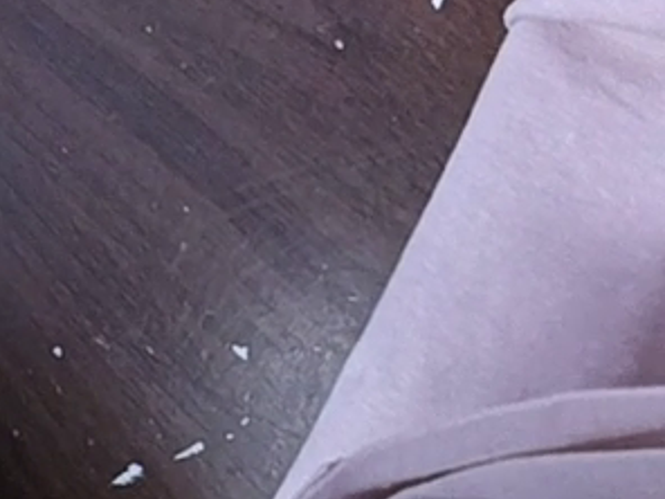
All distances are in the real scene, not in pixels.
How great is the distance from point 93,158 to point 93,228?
17 millimetres

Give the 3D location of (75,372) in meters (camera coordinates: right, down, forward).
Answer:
(-0.064, 0.031, 0.183)

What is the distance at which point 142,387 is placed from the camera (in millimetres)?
173

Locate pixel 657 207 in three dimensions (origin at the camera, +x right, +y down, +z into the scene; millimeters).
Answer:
(49, -6, 108)

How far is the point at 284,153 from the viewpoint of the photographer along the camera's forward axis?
0.149 m

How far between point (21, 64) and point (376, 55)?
0.101 meters

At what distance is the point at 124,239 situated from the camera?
17.1 centimetres

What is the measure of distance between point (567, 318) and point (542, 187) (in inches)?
0.82

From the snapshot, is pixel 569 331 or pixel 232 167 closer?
pixel 569 331

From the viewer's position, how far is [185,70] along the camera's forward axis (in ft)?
0.520

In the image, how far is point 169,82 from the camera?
161mm

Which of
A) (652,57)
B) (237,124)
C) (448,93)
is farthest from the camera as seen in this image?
(237,124)

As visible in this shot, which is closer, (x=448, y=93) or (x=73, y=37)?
(x=448, y=93)

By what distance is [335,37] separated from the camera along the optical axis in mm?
142

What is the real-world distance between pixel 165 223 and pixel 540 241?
0.084 m

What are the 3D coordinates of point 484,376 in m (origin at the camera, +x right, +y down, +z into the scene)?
(0.025, 0.021, 0.121)

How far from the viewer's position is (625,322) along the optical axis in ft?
0.361

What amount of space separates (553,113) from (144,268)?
3.82 inches

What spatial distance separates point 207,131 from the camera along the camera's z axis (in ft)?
0.516

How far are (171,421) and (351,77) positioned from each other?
3.42 inches

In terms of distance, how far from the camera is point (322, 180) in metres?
0.146

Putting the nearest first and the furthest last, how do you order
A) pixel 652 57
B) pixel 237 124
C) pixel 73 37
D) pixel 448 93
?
pixel 652 57 → pixel 448 93 → pixel 237 124 → pixel 73 37

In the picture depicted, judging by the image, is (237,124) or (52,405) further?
(52,405)
